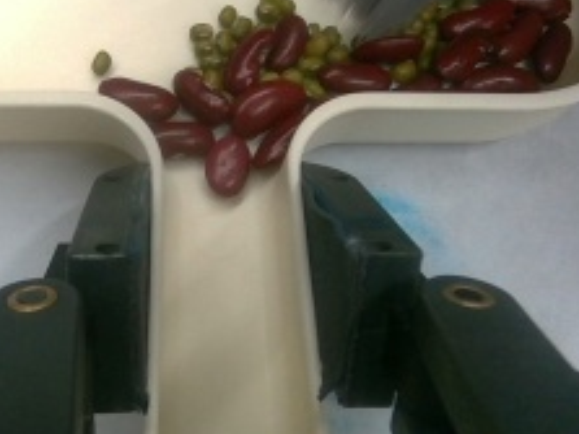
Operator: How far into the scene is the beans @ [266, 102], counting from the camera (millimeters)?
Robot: 102 millimeters
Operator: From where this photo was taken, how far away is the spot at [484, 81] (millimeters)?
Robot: 114 millimeters
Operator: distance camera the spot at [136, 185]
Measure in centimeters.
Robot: 7.6 centimeters
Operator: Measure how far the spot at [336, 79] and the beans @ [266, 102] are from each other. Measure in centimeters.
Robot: 1.5 centimeters
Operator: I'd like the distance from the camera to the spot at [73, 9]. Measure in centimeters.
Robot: 11.2 centimeters
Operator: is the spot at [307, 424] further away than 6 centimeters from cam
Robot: yes
